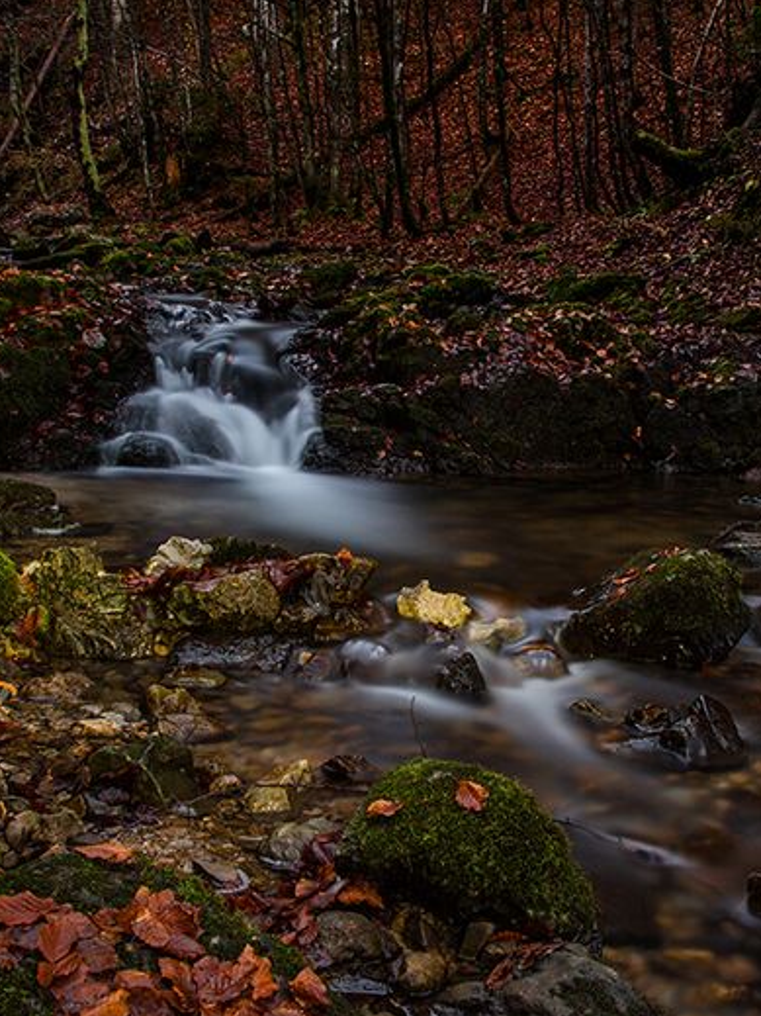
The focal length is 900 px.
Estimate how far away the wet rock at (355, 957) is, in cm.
301.8
